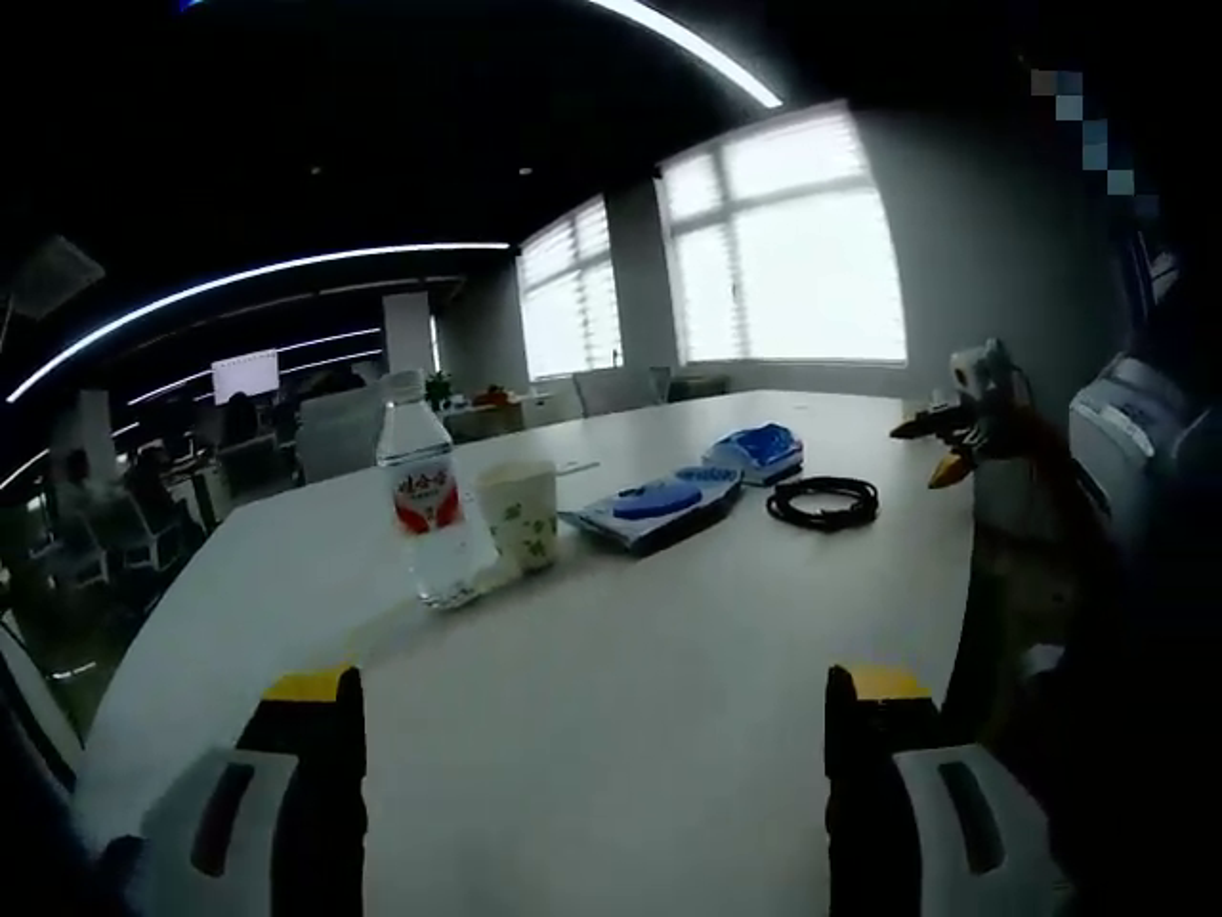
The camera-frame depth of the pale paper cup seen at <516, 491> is 12 inches.
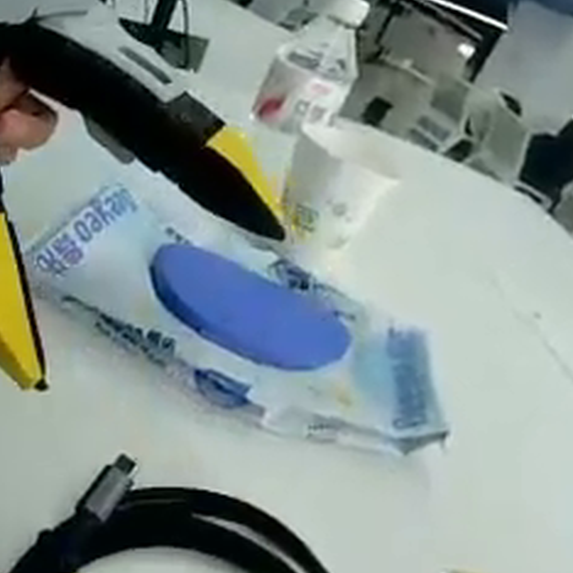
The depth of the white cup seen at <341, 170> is 11 inches.
